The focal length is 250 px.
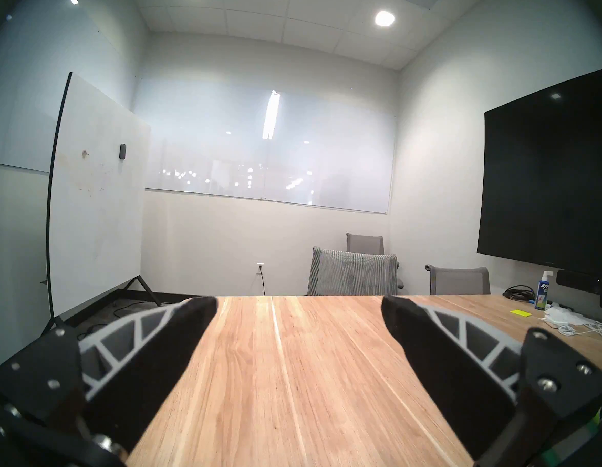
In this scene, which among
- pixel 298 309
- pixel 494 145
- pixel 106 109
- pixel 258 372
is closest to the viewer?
pixel 258 372

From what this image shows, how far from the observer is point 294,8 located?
207.4 cm

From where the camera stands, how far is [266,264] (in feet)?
9.136

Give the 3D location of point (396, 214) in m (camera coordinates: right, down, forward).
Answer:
(1.100, -0.223, 2.810)

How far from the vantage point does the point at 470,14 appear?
166.1cm

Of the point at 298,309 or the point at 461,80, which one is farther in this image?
the point at 461,80

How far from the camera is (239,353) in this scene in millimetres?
534

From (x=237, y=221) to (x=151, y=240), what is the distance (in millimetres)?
954

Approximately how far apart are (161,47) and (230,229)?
2.237 m

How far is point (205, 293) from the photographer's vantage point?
2.696 meters

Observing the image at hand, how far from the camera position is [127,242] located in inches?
83.44

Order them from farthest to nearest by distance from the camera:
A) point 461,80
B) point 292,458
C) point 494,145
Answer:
point 461,80 → point 494,145 → point 292,458

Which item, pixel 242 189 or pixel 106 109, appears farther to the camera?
pixel 242 189

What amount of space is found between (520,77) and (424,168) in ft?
3.871

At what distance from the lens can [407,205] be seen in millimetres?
2633

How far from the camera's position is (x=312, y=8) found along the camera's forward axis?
2056 millimetres

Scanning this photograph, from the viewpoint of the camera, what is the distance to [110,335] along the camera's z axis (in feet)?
0.206

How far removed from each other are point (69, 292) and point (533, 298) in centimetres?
274.9

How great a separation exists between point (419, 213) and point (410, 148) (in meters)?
0.760

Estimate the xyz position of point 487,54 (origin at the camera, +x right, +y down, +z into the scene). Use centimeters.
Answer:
(144.4, -139.2, 157.0)

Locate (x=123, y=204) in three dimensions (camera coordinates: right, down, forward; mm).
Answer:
(-1531, -254, 2002)

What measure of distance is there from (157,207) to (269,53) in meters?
2.130

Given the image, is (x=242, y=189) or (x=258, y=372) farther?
(x=242, y=189)
